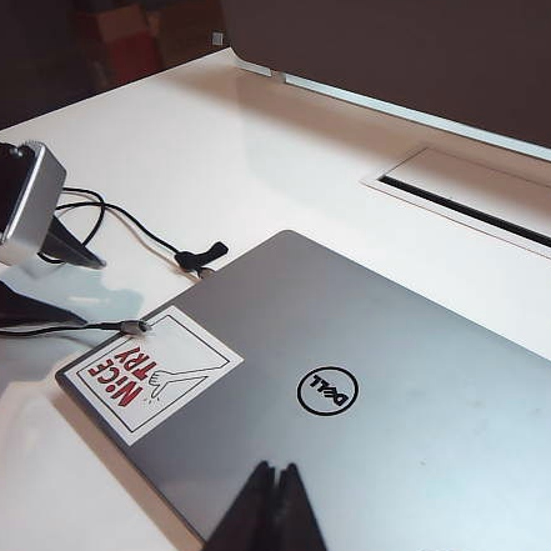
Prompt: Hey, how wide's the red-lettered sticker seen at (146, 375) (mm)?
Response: Maybe 89 mm.

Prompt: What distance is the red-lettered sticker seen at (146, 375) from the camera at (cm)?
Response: Maybe 39 cm.

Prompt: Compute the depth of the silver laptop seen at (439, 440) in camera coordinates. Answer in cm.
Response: About 34 cm from the camera.

